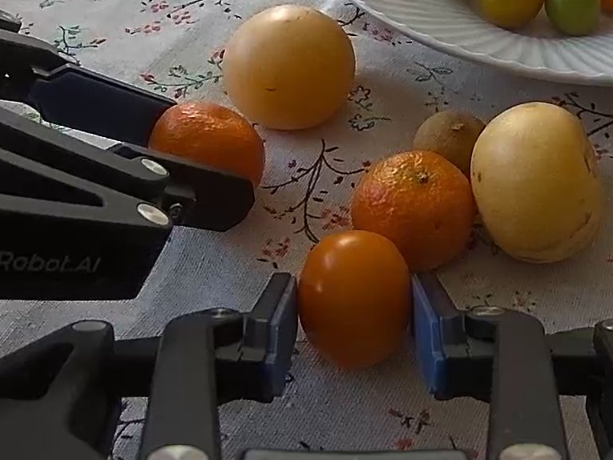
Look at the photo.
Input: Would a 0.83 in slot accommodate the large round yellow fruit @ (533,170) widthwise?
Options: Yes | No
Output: No
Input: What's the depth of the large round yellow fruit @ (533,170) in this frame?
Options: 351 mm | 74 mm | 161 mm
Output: 161 mm
